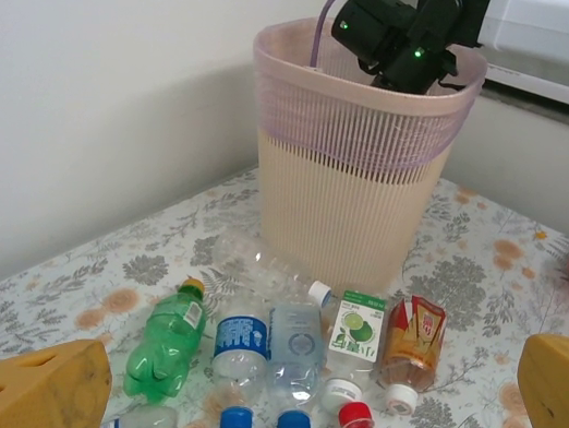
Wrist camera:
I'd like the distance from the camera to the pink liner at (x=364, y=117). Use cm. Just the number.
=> 40.7
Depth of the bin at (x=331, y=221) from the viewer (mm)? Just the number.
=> 505
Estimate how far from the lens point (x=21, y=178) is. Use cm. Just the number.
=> 56.7
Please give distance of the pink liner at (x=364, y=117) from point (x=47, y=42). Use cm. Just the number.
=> 38.7
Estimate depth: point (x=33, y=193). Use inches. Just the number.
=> 23.2
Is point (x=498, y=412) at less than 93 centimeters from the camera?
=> Yes
